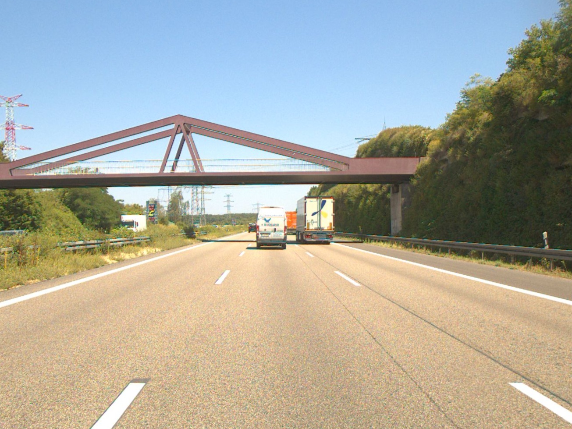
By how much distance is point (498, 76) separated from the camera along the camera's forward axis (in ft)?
135

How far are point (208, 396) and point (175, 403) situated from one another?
17.8 inches

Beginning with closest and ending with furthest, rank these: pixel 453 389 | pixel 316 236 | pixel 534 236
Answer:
pixel 453 389
pixel 534 236
pixel 316 236

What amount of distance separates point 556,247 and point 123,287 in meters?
19.7

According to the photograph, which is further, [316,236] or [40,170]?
[40,170]

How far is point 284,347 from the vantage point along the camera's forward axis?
9076mm

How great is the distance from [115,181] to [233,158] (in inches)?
448

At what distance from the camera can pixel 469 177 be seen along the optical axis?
47305mm

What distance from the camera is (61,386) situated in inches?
263

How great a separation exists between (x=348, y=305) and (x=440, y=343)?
453 cm

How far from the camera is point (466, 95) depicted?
2135 inches

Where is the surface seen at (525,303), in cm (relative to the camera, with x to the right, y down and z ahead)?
(488, 172, 1449)

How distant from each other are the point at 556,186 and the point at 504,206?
18.9 feet

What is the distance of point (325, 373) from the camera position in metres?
7.57

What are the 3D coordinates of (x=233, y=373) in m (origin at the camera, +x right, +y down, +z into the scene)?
(-0.55, 1.57, 7.33)

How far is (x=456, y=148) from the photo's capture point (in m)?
50.5

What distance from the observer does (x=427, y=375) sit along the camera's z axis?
24.1ft

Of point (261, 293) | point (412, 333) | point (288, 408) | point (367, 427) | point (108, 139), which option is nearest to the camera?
point (367, 427)

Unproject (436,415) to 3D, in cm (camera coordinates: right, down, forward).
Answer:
(124, 158, 585)

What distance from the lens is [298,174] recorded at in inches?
2635

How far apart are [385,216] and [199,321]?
6975 cm

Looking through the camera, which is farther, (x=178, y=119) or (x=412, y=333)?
(x=178, y=119)

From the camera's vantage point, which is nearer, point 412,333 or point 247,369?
point 247,369
